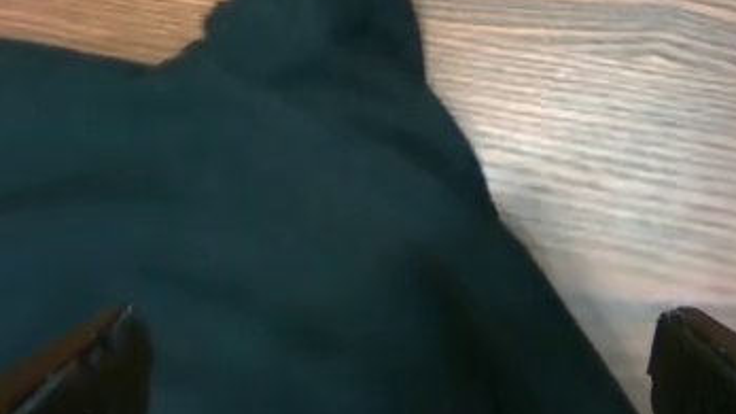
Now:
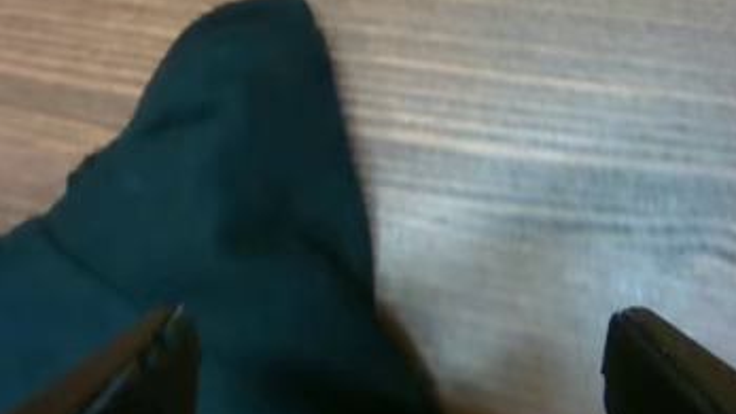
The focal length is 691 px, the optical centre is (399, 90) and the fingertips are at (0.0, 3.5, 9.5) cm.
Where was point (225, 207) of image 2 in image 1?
[330, 23]
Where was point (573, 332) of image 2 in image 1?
[560, 108]
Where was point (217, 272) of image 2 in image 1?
[326, 66]
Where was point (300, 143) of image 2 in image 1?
out of view
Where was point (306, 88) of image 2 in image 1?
out of view
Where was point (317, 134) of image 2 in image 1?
out of view
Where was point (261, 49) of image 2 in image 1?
out of view
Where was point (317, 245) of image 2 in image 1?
[386, 53]
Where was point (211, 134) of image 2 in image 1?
out of view
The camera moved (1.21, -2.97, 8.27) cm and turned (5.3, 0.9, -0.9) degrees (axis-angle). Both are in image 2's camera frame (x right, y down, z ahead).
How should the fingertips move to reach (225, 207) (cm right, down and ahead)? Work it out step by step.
In image 1: (330, 23)
Lens distortion: small
Corrected for the turn = (330, 23) rotated by (-5.3, -0.9, 0.9) degrees = (320, 86)
Parallax in y = 86 − 207 = -121 px
Pixels from centre = 86 − 90 = -4 px
Depth = (focal length × move down − pixels from centre × move ahead) / parallax = (691 × (-2.97) − (-4) × 8.27) / (-121) = (-2052.27 − (-33.08)) / (-121) = -2019.19 / (-121) = 16.7 cm
Right of the camera = (x − centre x) × depth / focal length = (225 − 399) × 16.7 / 691 = -4.2 cm
Down from the camera = (y − centre y) × depth / focal length = (207 − 90) × 16.7 / 691 = 2.8 cm
From the fingertips = (right, down, depth) − fingertips = (-4.2, 2.8, 16.7) − (0.0, 3.5, 9.5) = (-4.2, -0.7, 7.2) cm
Would closing now pinch that exact spot? no
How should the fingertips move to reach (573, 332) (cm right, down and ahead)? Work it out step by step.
In image 1: (560, 108)
Lens distortion: small
Corrected for the turn = (560, 108) rotated by (-5.3, -0.9, 0.9) degrees = (549, 175)
Parallax in y = 175 − 332 = -157 px
Pixels from centre = 175 − 90 = 85 px
Depth = (focal length × move down − pixels from centre × move ahead) / parallax = (691 × (-2.97) − 85 × 8.27) / (-157) = (-2052.27 − 702.95) / (-157) = -2755.22 / (-157) = 17.5 cm
Right of the camera = (x − centre x) × depth / focal length = (573 − 399) × 17.5 / 691 = 4.4 cm
Down from the camera = (y − centre y) × depth / focal length = (332 − 90) × 17.5 / 691 = 6.1 cm
From the fingertips = (right, down, depth) − fingertips = (4.4, 6.1, 17.5) − (0.0, 3.5, 9.5) = (4.4, 2.6, 8.0) cm
Would closing now pinch that exact spot? no
